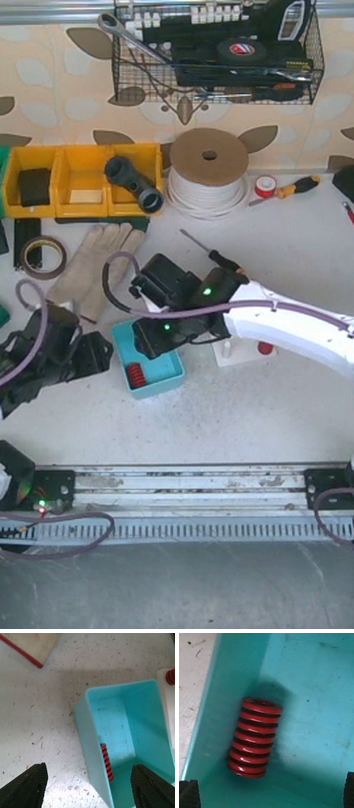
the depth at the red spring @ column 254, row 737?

20.1 centimeters

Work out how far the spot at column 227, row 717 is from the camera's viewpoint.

19.6 centimeters

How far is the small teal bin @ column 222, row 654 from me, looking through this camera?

16.3 centimeters

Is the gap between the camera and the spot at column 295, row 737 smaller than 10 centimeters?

no

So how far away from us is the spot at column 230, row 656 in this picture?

17.1 centimeters

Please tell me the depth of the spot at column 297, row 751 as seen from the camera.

22.1 centimeters

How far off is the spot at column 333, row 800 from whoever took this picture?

21.8 centimeters

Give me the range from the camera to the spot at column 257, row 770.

20.8 centimeters

